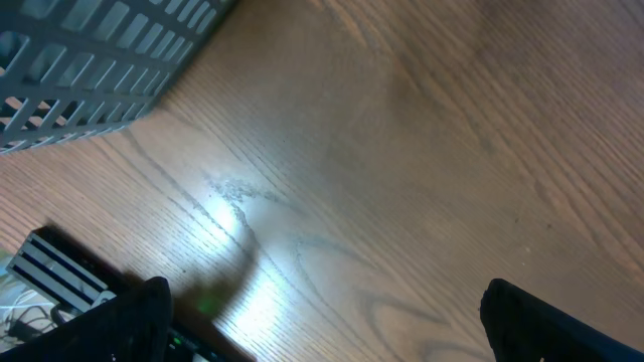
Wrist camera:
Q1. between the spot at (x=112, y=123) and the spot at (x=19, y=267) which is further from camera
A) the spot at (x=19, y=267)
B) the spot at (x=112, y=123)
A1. A)

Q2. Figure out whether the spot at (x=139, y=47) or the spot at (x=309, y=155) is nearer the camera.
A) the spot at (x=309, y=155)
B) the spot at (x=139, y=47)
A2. B)

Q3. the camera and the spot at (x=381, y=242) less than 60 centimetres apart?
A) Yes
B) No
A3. A)

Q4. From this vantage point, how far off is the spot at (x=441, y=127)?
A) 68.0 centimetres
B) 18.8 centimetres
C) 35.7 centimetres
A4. C)

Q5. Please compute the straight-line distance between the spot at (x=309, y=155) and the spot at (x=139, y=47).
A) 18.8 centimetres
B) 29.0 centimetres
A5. A)

